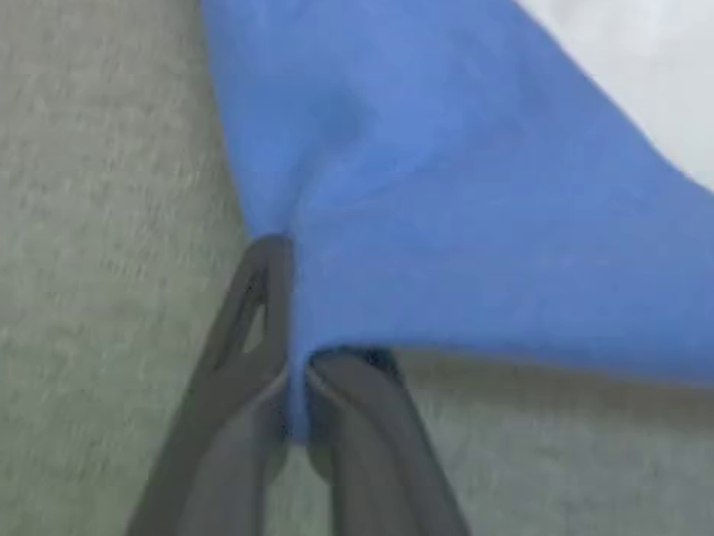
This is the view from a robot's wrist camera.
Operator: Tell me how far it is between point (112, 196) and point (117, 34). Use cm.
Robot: 3.7 cm
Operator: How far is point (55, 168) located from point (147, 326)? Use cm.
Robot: 3.6 cm
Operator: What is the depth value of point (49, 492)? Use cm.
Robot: 12.1 cm
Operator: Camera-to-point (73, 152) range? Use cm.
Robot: 13.9 cm
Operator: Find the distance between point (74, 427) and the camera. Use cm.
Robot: 12.5 cm
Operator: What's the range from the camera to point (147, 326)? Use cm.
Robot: 13.2 cm
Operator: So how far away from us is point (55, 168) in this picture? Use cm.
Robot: 13.7 cm
